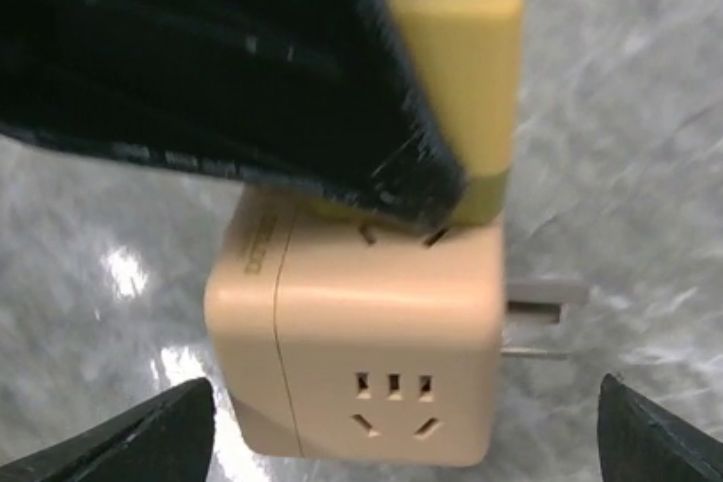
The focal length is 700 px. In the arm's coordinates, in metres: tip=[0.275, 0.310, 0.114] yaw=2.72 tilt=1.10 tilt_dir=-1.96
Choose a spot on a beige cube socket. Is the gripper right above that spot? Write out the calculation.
Beige cube socket: at (368, 342)
Spot straight below the gripper: (400, 398)
Gap right in the image ≈ -0.004 m
Gap up in the image ≈ 0.008 m
Image right, in the arm's axes = (cos(yaw), sin(yaw)) = (cos(2.72), sin(2.72)) = (-0.912, 0.409)
Image up, in the arm's axes = (-sin(yaw), cos(yaw)) = (-0.409, -0.912)
Move = gap right × image right + gap up × image up = -0.004 × (-0.912, 0.409) + 0.008 × (-0.409, -0.912) = (0.000, -0.009) m
Goal = tip + move = (0.275, 0.310) + (0.000, -0.009) = (0.275, 0.301) m
Distance to move = √(0.000² + (-0.009)²) = 0.009 m
Lined up (within 0.02 m)? 0.009 < 0.02, so yes
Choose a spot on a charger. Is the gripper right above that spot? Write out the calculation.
Charger: at (466, 57)
Spot straight below the gripper: (400, 398)
Gap right in the image ≈ 0.016 m
Gap up in the image ≈ 0.051 m
Image right, in the arm's axes = (cos(yaw), sin(yaw)) = (cos(2.72), sin(2.72)) = (-0.912, 0.409)
Image up, in the arm's axes = (-sin(yaw), cos(yaw)) = (-0.409, -0.912)
Move = gap right × image right + gap up × image up = 0.016 × (-0.912, 0.409) + 0.051 × (-0.409, -0.912) = (-0.035, -0.040) m
Goal = tip + move = (0.275, 0.310) + (-0.035, -0.040) = (0.240, 0.270) m
Distance to move = √((-0.035)² + (-0.040)²) = 0.053 m
Lined up (within 0.02 m)? 0.053 ≥ 0.02, so no
